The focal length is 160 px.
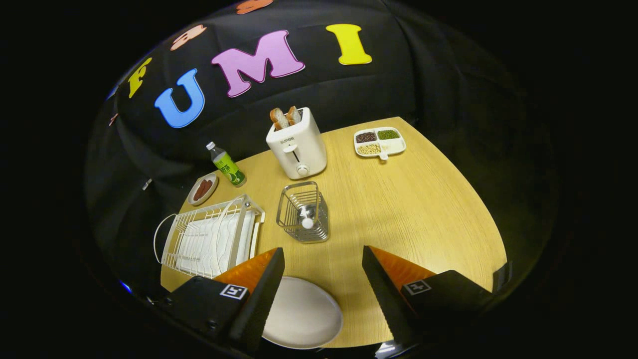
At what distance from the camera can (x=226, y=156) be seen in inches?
19.25

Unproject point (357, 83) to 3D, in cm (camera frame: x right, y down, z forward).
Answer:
(15.8, -54.4, 59.7)

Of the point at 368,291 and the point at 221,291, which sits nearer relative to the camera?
the point at 221,291

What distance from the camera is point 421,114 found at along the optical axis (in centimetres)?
73.3

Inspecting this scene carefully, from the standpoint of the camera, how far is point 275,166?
58.2 cm

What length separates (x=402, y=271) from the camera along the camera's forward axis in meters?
0.087

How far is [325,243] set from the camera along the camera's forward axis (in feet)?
1.030

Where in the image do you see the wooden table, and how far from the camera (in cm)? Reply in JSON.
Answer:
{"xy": [423, 210], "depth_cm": 29.3}

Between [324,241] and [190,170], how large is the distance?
100.6 centimetres

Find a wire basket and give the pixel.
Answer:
[303,212]

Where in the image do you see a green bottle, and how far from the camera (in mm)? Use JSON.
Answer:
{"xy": [227, 165], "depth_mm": 495}

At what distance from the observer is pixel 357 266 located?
0.258 metres

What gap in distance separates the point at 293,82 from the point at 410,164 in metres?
0.598

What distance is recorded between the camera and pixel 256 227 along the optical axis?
377mm

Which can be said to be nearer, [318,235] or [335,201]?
[318,235]

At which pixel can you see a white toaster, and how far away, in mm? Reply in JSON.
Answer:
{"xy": [298, 144], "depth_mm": 389}

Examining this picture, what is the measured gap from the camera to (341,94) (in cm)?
63.8

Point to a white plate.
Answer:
(304,313)

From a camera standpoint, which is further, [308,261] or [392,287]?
[308,261]

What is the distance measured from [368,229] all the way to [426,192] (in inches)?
6.53

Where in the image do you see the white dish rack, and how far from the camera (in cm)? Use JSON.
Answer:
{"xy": [210, 239], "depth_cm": 40.7}

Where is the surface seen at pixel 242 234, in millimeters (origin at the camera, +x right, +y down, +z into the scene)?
(-210, 143, 372)

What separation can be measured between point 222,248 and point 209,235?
0.339ft
